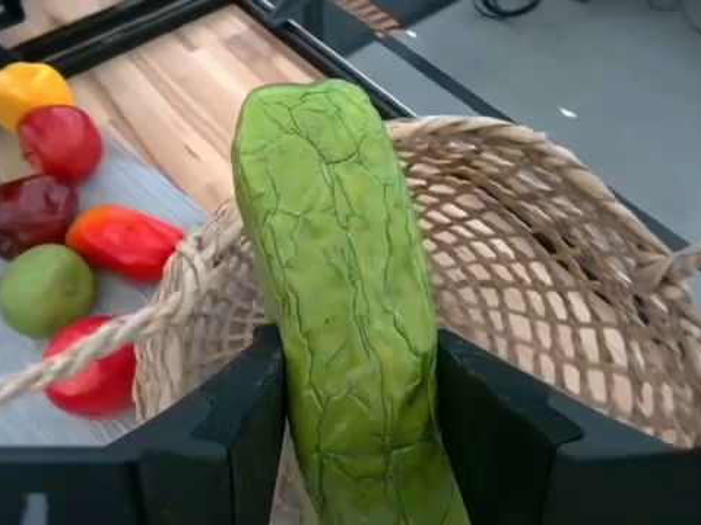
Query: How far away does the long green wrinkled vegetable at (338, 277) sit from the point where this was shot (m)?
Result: It's 0.093 meters away.
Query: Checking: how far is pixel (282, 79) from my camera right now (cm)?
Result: It's 60.0 centimeters away.
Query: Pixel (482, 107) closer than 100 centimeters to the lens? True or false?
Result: false
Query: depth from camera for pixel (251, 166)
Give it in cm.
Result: Pixel (251, 166) sits about 9.8 centimeters away.
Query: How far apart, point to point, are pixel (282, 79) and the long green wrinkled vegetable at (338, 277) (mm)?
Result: They're about 565 millimeters apart.
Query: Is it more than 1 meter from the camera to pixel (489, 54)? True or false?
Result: true
